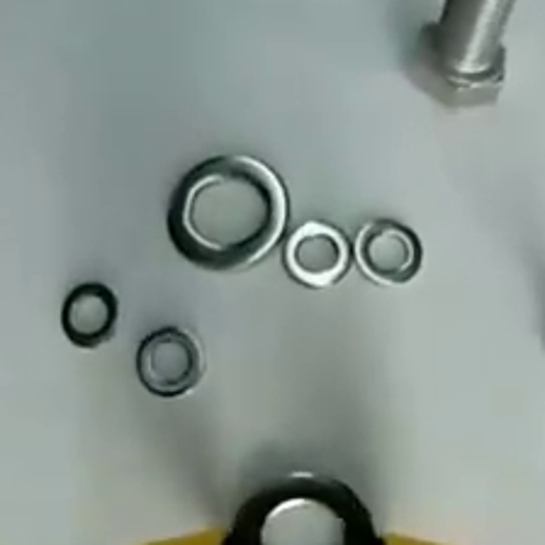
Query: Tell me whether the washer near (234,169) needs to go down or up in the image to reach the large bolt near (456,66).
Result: up
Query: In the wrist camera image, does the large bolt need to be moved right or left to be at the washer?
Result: left
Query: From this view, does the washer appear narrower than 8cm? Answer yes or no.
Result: yes
